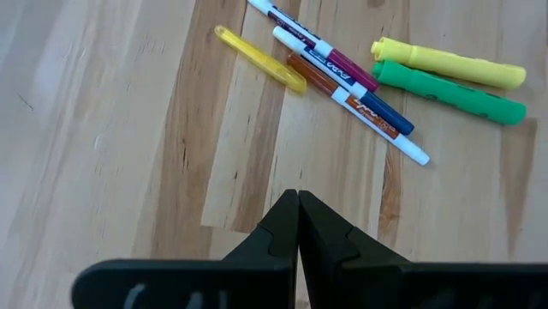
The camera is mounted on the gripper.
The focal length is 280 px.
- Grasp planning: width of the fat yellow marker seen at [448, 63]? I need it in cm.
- 1.8 cm.
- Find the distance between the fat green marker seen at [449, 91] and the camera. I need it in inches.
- 8.5 in.
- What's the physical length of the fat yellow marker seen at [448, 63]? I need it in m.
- 0.125 m.
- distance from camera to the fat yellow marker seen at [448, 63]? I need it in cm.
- 22.0 cm.
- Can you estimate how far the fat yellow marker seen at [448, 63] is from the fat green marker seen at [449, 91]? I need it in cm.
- 2.3 cm.
